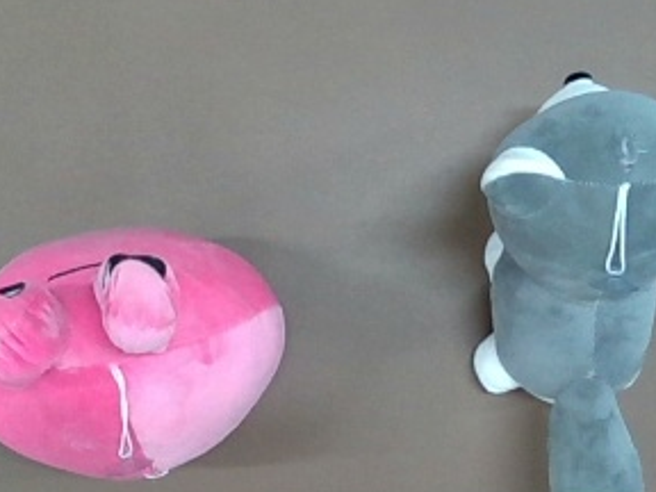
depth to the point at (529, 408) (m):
0.592
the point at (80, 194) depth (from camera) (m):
0.605
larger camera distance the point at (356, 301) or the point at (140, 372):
point at (356, 301)
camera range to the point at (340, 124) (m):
0.602
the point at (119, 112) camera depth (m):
0.606
